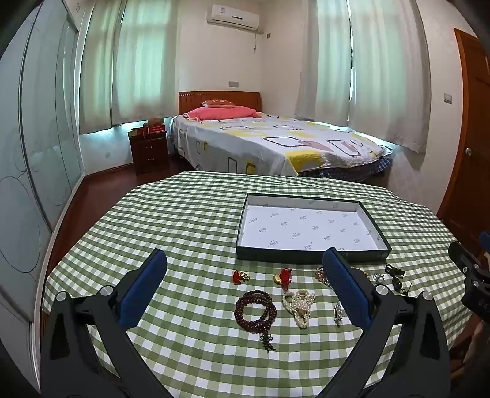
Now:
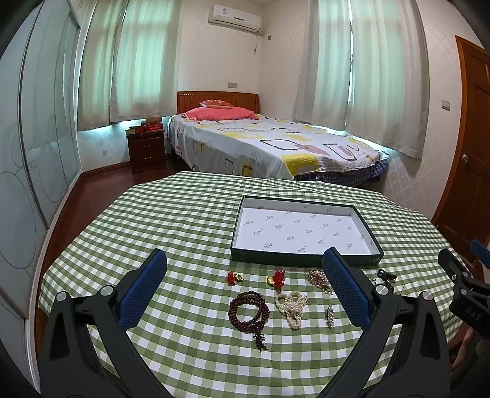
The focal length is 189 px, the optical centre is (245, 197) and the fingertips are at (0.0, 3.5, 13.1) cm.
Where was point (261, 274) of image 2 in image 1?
[268, 272]
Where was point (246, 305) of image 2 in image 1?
[252, 305]
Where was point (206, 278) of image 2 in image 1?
[211, 277]
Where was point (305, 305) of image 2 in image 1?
[313, 303]
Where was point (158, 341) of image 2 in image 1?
[163, 343]
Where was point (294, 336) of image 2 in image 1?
[302, 335]
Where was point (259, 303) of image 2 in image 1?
[266, 302]
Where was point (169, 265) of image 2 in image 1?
[173, 265]
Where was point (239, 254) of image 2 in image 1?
[244, 253]
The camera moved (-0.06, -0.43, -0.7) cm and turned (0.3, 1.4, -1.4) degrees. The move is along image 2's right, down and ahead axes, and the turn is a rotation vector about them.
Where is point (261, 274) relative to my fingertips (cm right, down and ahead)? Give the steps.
Match in image 1: (268, 272)
Lens distortion: small
Without the rotation = (268, 272) rotated by (-0.3, -1.4, 1.4) degrees = (262, 273)
Disparity in x = 262 − 261 = 1 px, too small to triangulate
Estimated depth ≈ 32.4 cm
Right of the camera ≈ 3.0 cm
Down from the camera ≈ 14.1 cm
From the fingertips = (right, down, depth) − fingertips = (3.0, 14.1, 32.4) − (0.0, 3.5, 13.1) = (3.0, 10.6, 19.3) cm
If I closed now, would that point be between the fingertips? no
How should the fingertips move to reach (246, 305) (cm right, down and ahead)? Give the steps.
Match in image 1: (252, 305)
Lens distortion: too large to triangulate
Estimated depth ≈ 26.3 cm
Right of the camera ≈ 0.1 cm
Down from the camera ≈ 17.0 cm
From the fingertips = (right, down, depth) − fingertips = (0.1, 17.0, 26.3) − (0.0, 3.5, 13.1) = (0.1, 13.5, 13.2) cm
If I closed now, would that point be between the fingertips? no
